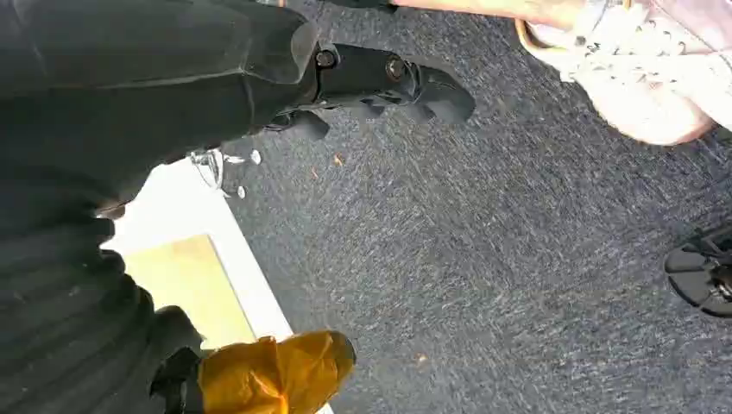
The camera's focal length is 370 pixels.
Of the pair the spot at (233, 205) and the spot at (446, 203), the one farther out is the spot at (233, 205).
Of the pair the spot at (514, 85) and the spot at (644, 27), the one farther out is the spot at (514, 85).
Of the pair the spot at (473, 138) and the spot at (274, 145), the one farther out is the spot at (274, 145).
The distance from the camera to the spot at (439, 154) is 59.1 centimeters.
